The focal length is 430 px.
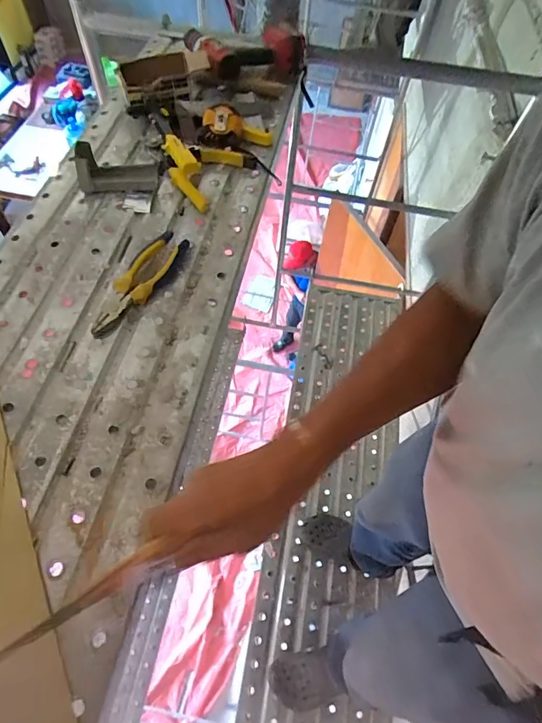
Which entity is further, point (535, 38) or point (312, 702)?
point (535, 38)

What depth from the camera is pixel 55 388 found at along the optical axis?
55.1 centimetres

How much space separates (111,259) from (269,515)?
486 mm

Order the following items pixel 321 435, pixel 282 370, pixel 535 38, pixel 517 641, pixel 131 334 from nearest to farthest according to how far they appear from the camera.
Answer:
pixel 517 641, pixel 321 435, pixel 131 334, pixel 535 38, pixel 282 370

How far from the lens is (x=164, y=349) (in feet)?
1.935

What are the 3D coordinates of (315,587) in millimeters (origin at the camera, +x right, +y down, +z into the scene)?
(120, 608, 1194)

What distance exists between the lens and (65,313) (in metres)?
0.605

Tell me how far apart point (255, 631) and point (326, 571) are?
238 millimetres

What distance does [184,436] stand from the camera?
1.765 ft

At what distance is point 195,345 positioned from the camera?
1.964ft

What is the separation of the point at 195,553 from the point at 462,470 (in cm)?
22.5

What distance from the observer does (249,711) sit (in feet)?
3.479

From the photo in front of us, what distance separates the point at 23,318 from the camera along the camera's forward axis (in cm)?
59.7

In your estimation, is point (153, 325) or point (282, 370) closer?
point (153, 325)

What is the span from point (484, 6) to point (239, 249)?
1933 mm

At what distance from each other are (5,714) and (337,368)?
1253 mm

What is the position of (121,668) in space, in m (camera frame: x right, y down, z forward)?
(-0.149, 0.305, 0.440)

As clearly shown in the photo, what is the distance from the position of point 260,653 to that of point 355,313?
1116 mm

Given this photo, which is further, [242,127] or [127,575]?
[242,127]

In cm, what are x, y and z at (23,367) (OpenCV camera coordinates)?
(-32.6, 0.6, 56.3)

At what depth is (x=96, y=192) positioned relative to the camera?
741mm

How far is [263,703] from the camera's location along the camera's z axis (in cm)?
104.9

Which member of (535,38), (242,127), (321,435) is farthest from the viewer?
(535,38)
